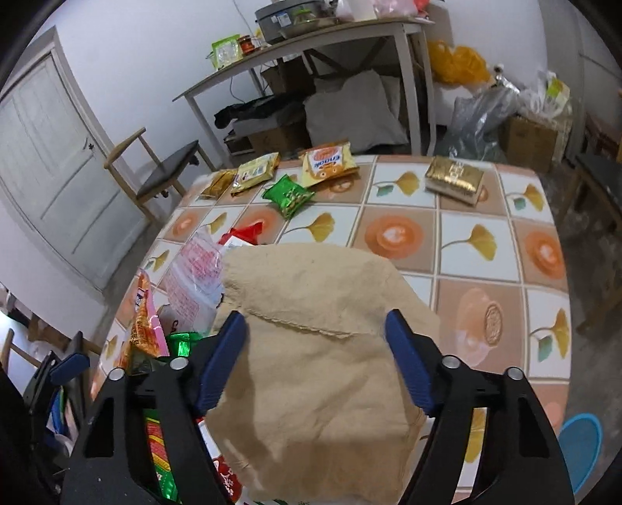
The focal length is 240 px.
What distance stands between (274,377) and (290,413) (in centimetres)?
1.9

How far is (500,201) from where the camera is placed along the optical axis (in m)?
0.244

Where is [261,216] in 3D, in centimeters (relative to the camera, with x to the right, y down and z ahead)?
(-8.7, -5.9, 35.6)

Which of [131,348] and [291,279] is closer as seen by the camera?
[291,279]

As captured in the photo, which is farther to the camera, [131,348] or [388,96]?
[388,96]

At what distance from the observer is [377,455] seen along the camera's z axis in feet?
0.270

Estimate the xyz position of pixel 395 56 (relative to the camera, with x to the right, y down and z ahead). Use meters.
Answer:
(0.488, -1.259, 1.057)

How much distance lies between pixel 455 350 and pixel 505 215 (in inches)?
7.37

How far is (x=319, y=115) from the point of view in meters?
1.102

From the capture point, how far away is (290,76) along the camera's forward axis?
4.535 ft

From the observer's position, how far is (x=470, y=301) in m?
0.188

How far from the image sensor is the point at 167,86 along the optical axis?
1.188m

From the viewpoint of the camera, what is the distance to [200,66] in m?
1.335

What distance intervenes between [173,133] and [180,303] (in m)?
1.817

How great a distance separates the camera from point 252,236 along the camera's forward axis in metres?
0.315

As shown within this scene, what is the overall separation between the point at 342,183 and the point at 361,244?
127 millimetres

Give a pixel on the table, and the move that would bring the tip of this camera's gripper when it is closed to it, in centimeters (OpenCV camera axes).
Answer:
(459,233), offset (15.8, -6.1, 10.7)

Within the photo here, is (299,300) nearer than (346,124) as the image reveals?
Yes
